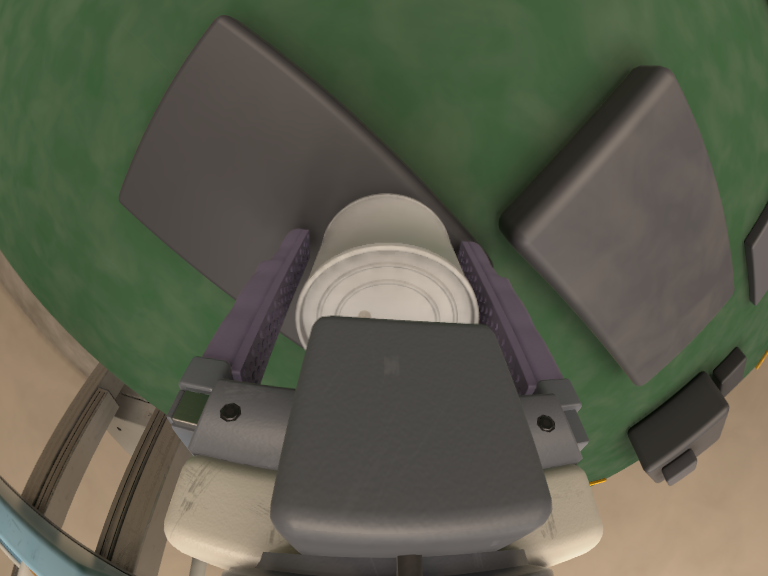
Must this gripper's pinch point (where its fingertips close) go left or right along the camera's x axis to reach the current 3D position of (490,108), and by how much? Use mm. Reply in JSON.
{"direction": "right", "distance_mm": 60}

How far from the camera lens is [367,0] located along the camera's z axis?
0.116m

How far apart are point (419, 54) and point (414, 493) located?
0.182m

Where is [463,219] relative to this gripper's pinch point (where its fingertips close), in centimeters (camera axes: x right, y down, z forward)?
(4.9, -2.1, 2.0)

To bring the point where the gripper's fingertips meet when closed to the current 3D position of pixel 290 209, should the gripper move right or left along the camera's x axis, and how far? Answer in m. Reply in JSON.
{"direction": "left", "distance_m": 0.051}

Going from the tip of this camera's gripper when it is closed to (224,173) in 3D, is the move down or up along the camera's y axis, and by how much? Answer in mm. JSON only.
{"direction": "up", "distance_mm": 41}

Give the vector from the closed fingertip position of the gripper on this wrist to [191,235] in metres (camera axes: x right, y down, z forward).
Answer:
(-0.120, -0.011, 0.000)

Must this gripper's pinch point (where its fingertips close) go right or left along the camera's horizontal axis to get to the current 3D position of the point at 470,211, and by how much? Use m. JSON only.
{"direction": "right", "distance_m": 0.053}

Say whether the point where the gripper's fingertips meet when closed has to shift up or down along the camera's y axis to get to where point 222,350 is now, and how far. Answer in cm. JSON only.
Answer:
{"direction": "down", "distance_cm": 4.0}

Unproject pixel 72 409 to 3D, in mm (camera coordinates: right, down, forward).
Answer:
(-723, 282, 427)

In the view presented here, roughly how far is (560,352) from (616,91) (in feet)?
0.725

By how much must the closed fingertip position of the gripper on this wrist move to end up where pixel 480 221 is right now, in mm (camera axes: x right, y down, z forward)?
(60, -20, 21)

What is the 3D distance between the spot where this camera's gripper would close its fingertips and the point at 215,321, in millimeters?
162

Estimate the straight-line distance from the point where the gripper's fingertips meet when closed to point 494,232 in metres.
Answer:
0.077

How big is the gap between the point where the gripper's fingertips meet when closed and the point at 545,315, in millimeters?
151

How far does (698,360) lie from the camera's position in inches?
11.22

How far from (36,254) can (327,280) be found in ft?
1.229

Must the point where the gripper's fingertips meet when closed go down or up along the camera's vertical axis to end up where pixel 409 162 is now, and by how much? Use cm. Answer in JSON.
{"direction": "up", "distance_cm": 5.0}

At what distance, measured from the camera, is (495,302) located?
116 millimetres

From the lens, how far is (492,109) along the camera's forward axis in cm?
15.0
